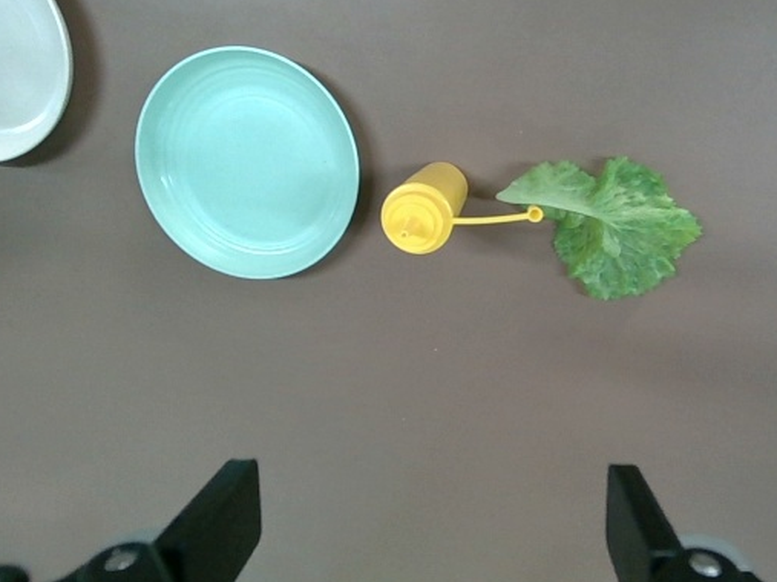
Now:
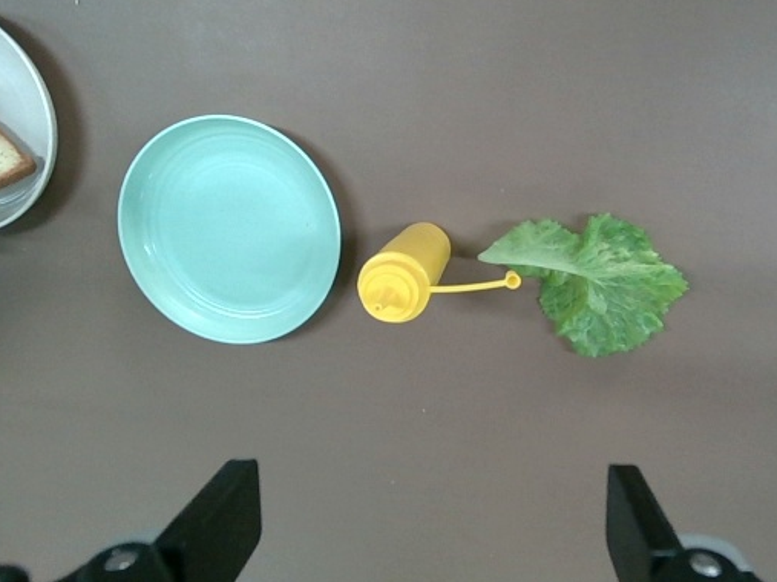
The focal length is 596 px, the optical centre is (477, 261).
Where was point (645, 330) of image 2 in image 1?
[657, 274]
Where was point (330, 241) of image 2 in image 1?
[348, 178]
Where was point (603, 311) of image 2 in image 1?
[616, 254]
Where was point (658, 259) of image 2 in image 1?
[673, 204]
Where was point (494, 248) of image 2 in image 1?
[512, 188]
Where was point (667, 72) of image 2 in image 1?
[691, 15]
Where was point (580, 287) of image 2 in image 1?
[595, 229]
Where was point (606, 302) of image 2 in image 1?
[620, 245]
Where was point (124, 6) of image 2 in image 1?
out of view
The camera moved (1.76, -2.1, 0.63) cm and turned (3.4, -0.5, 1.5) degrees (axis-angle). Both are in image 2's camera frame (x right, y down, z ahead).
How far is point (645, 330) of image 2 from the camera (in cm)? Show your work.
Match in image 1: (657, 274)
Lens distortion: small
Without the rotation = (657, 274) rotated by (-3.4, 0.5, -1.5) degrees = (664, 305)
Shift in y = 305 - 330 = -25 px
Pixels from centre = 305 - 261 = 44 px
Depth = (focal length × move down - pixels from centre × move ahead) / shift = (596 × (-2.1) - 44 × 0.63) / (-25) = (-1251.6 - 27.72) / (-25) = -1279.32 / (-25) = 51.2 cm
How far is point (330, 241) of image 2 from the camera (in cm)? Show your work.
Match in image 1: (348, 178)
Lens distortion: small
Without the rotation = (348, 178) rotated by (-3.4, 0.5, -1.5) degrees = (353, 217)
Shift in y = 217 - 241 = -24 px
Pixels from centre = 217 - 261 = -44 px
Depth = (focal length × move down - pixels from centre × move ahead) / shift = (596 × (-2.1) - (-44) × 0.63) / (-24) = (-1251.6 - (-27.72)) / (-24) = -1223.88 / (-24) = 51.0 cm
